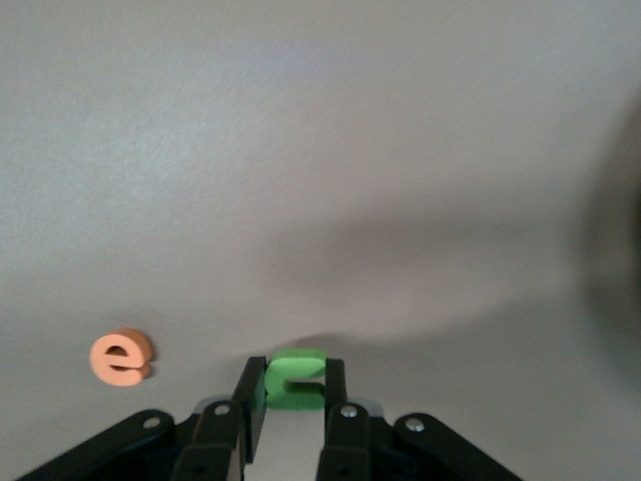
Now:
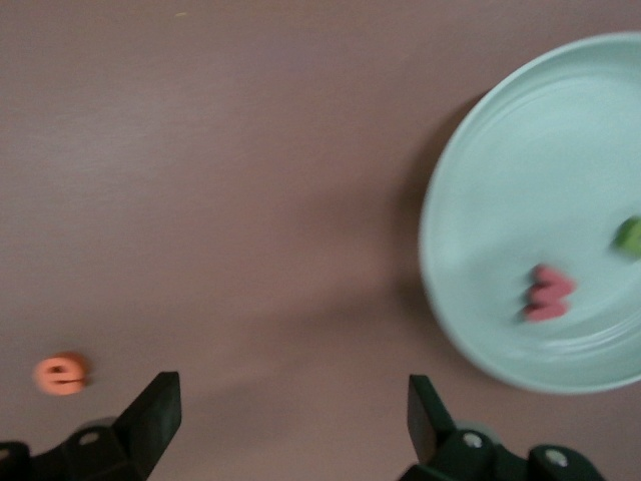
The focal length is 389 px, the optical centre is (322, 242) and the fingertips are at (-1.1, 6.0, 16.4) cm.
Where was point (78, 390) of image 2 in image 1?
[140, 382]
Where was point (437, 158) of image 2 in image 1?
out of view
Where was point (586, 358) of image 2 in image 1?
out of view
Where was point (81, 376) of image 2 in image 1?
[145, 363]
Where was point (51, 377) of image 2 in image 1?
[109, 361]
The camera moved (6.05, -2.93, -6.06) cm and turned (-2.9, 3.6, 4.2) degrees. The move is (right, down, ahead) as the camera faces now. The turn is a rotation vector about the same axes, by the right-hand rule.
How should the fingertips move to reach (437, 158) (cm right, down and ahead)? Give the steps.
In image 1: out of view, so can't triangulate
Depth ≈ 22.5 cm
Right of the camera = (x - centre x) * depth / focal length = (437 - 322) * 22.5 / 389 = 6.7 cm
Down from the camera = (y - centre y) * depth / focal length = (158 - 242) * 22.5 / 389 = -4.9 cm
Offset = (right, down, depth) - fingertips = (6.7, -4.9, 22.5) - (-1.1, 6.0, 16.4) = (7.8, -10.9, 6.1) cm
Between the fingers? no
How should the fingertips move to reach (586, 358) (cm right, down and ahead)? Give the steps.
In image 1: out of view, so can't triangulate
Depth ≈ 24.5 cm
Right of the camera ≈ 16.8 cm
Down from the camera ≈ 7.4 cm
Offset = (right, down, depth) - fingertips = (16.8, 7.4, 24.5) - (-1.1, 6.0, 16.4) = (17.9, 1.4, 8.1) cm
Between the fingers? no
